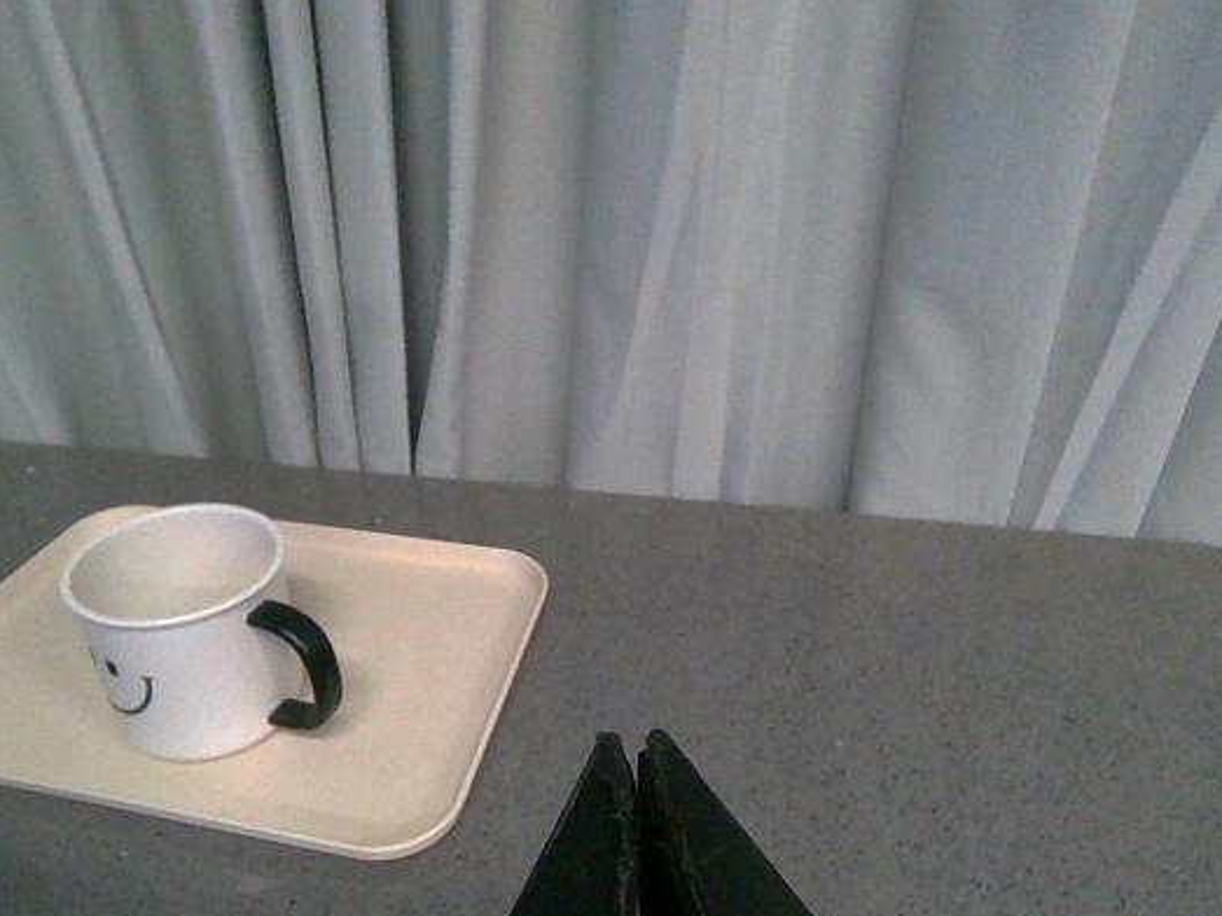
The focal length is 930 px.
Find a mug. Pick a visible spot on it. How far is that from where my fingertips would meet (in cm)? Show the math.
Where the fingertips would meet: at (632, 760), depth ≈ 10.0 cm
Mug: at (202, 650), depth ≈ 38.5 cm
Ahead = object depth - fingertip depth = 38.5 - 10.0 = 28.5 cm
Right of the fingertips ≈ -15.6 cm
Down from the fingertips ≈ 1.9 cm
Straight-line distance = √(ahead² + right² + down²) = √(28.5² + (-15.6)² + 1.9²) = 32.5 cm
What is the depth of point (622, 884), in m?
0.075
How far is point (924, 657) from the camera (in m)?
0.495
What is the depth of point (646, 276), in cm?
53.4
